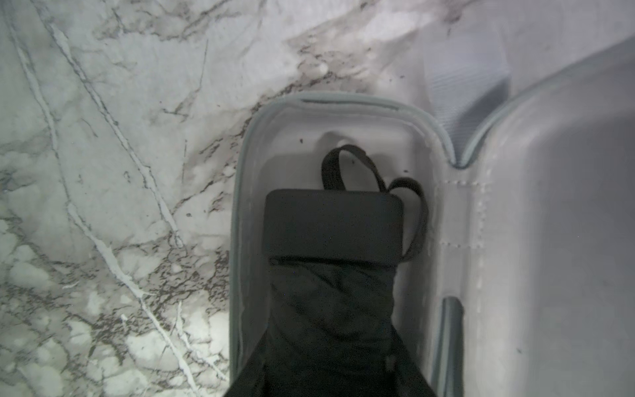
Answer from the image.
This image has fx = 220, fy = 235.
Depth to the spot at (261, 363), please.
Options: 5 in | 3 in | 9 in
3 in
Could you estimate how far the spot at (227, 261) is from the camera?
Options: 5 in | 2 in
5 in
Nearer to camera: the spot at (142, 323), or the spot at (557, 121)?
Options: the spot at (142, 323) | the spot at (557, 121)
the spot at (557, 121)
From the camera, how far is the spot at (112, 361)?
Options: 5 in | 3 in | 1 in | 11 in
5 in
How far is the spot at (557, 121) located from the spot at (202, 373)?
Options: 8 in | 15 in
8 in
